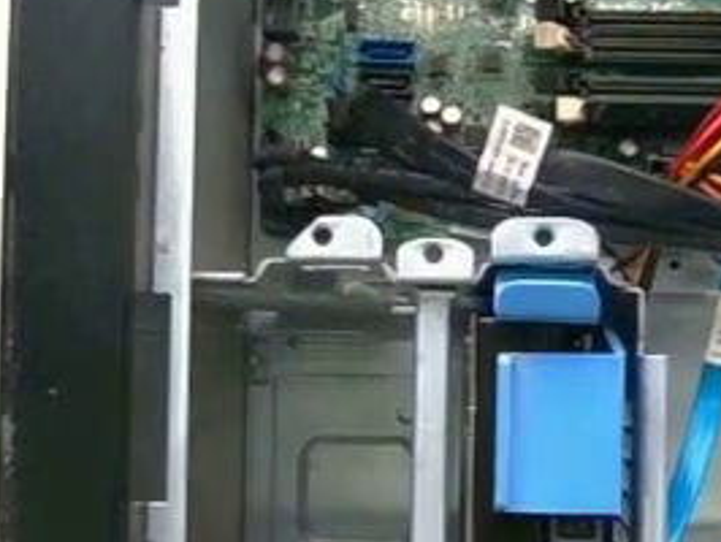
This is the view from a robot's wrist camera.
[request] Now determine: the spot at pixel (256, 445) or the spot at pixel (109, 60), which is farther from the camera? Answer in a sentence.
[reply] The spot at pixel (256, 445) is further.
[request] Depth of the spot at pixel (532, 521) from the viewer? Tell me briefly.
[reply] About 0.175 m.
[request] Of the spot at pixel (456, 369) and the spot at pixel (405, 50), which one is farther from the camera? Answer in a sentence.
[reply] The spot at pixel (405, 50) is further away.
